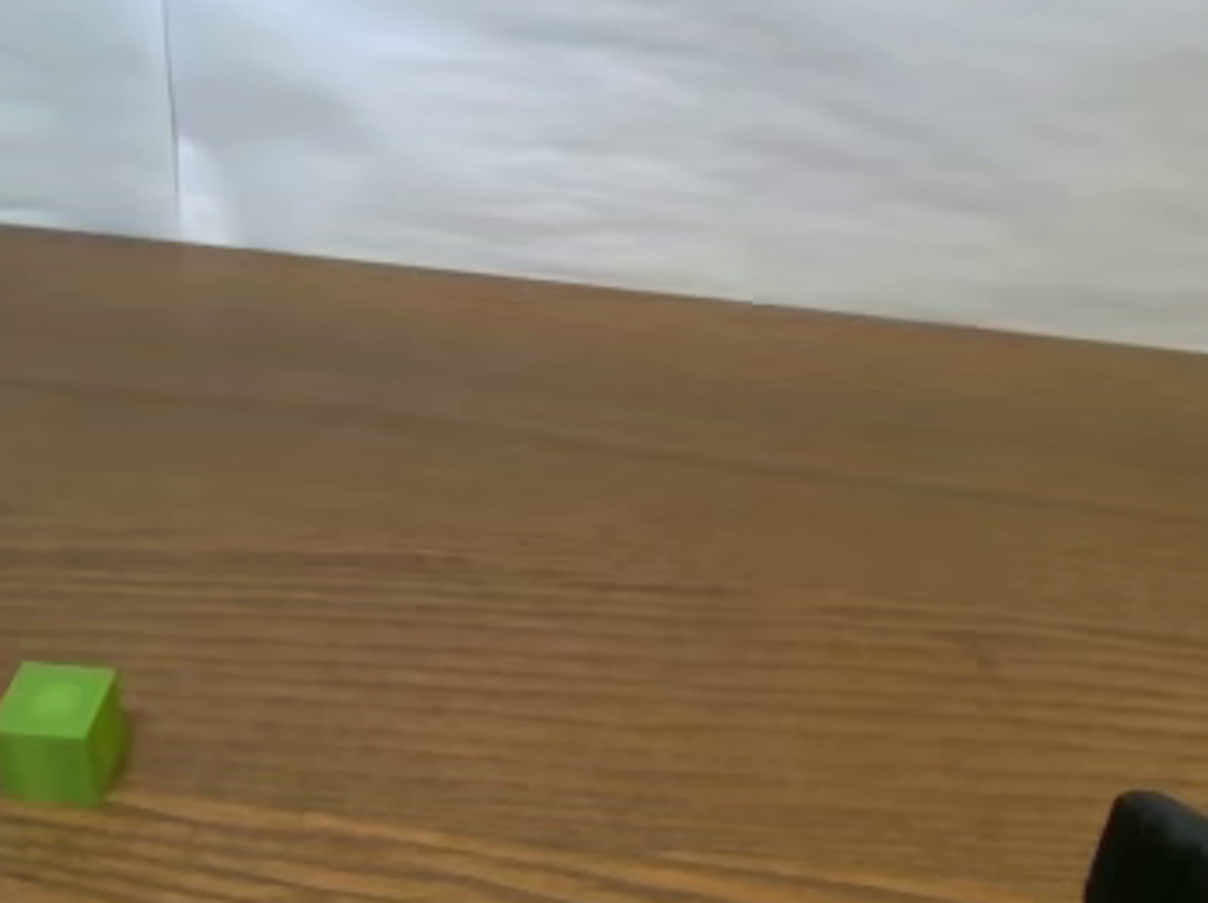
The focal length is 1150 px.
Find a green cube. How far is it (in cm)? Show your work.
Location: (57, 733)
Endpoints: (51, 798), (63, 666)
Apparent size = √((63 - 51)² + (798 - 666)²) = 133 px
Physical size ≈ 3.5 cm
Depth = focal length × physical size / apparent size = 1150 × 3.5 / 133 = 30.3 cm
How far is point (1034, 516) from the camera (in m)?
0.474
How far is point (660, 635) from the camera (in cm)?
39.1
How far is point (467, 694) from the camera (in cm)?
35.8
